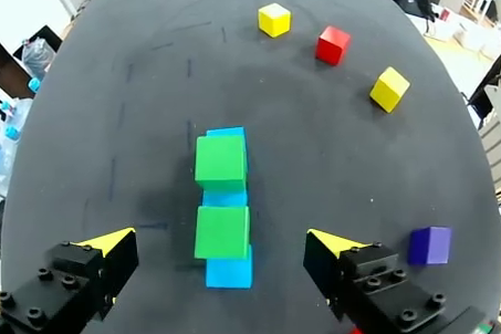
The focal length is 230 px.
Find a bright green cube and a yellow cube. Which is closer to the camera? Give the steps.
Bright green cube: pixel (222, 226), depth ≈ 12.6 cm
Yellow cube: pixel (392, 86), depth ≈ 17.8 cm
Depths: 12.6 < 17.8
Closer to the camera: bright green cube
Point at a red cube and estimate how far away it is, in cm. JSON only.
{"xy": [333, 42], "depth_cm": 21.4}
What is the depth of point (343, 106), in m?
0.212
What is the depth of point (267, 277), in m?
0.159
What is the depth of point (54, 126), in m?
0.270
